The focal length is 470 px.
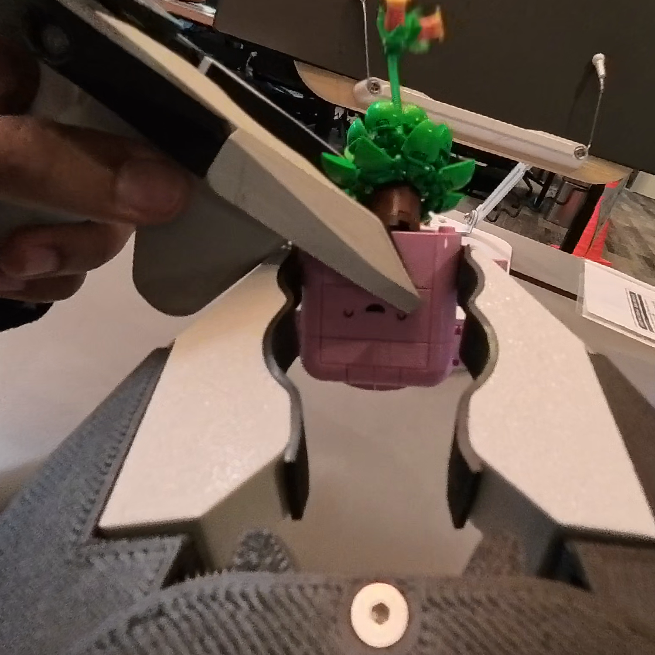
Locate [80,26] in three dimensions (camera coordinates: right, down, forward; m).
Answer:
(-0.048, -0.060, 0.096)

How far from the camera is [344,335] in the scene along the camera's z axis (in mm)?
140

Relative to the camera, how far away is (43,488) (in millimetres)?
74

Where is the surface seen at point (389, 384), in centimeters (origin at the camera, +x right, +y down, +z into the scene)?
(2.0, 1.6, 14.3)

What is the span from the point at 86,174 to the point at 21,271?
51 mm

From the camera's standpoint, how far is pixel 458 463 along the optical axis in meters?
0.078

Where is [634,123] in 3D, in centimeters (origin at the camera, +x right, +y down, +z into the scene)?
(28.4, -18.7, 38.6)

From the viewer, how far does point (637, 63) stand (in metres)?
0.377

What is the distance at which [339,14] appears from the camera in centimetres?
37.1

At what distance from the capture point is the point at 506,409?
7.7 cm

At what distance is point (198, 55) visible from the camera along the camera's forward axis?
158 millimetres

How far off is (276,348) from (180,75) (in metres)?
0.067

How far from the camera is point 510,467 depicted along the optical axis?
0.224 ft

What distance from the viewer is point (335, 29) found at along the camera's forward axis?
0.373m
